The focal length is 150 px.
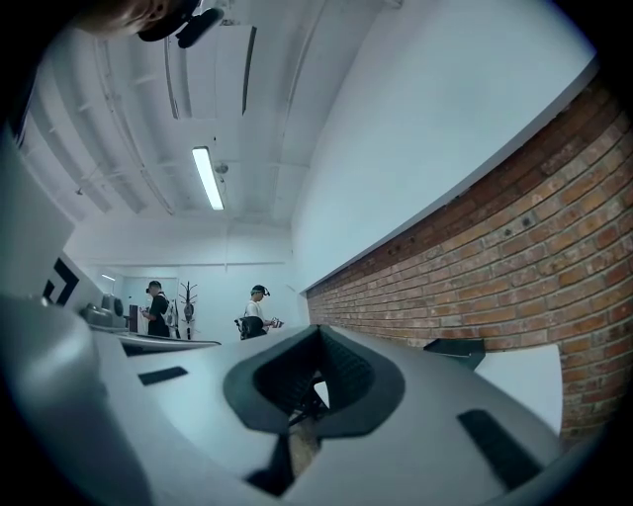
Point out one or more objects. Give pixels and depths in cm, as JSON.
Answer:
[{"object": "strip light", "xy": [208, 177], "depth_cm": 174.2}]

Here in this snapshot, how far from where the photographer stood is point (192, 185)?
2.18m

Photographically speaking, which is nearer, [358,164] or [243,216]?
[358,164]

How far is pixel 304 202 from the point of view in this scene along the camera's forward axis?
246.7cm

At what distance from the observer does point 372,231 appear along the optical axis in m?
0.91

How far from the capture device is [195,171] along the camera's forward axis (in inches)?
76.64

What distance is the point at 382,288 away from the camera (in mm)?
1020

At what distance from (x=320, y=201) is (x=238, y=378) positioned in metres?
1.82

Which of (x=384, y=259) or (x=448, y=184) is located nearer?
(x=448, y=184)

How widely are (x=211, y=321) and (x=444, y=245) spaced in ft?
11.41

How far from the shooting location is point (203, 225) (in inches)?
117.05

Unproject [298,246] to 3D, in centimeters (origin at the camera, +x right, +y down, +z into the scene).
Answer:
(-40.6, -12.8, 289.7)

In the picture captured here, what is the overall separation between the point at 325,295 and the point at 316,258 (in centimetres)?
55.0

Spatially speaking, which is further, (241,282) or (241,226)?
(241,226)

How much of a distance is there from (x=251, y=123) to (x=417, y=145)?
1.95 meters

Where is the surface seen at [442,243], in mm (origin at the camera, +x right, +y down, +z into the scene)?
(603, -47, 610)

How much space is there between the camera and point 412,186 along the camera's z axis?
1.995 ft

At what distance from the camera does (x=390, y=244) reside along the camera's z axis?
94.9 cm
